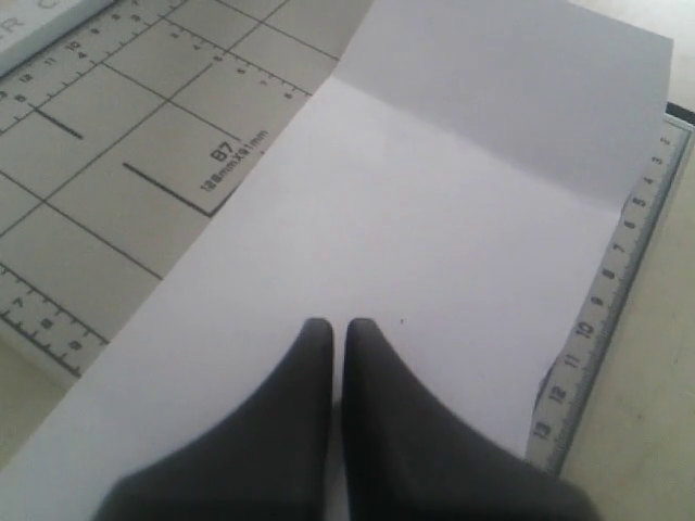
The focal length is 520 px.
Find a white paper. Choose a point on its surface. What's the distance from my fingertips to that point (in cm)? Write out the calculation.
Where the fingertips would meet: at (339, 358), depth ≈ 12.1 cm
White paper: at (396, 212), depth ≈ 15.5 cm
Ahead = object depth - fingertip depth = 15.5 - 12.1 = 3.4 cm
Right of the fingertips ≈ 1.7 cm
Down from the fingertips ≈ -3.6 cm
Distance = sqrt(ahead^2 + right^2 + down^2) = sqrt(3.4^2 + 1.7^2 + (-3.6)^2) = 5.2 cm
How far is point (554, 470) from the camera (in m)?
0.12
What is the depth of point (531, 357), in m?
0.13
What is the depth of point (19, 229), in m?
0.15
